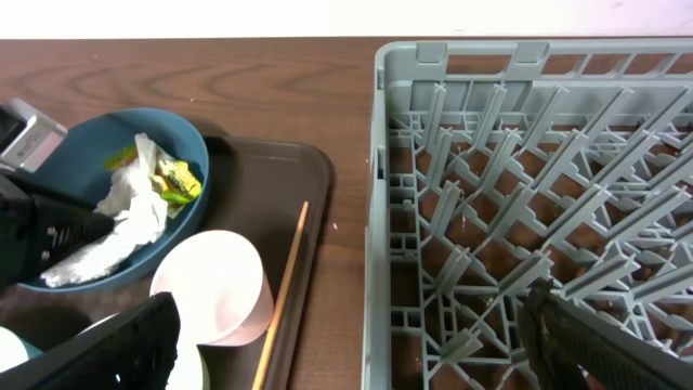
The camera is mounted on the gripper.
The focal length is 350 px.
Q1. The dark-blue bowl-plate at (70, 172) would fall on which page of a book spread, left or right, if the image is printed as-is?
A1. left

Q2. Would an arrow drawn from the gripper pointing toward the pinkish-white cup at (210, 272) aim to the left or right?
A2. left

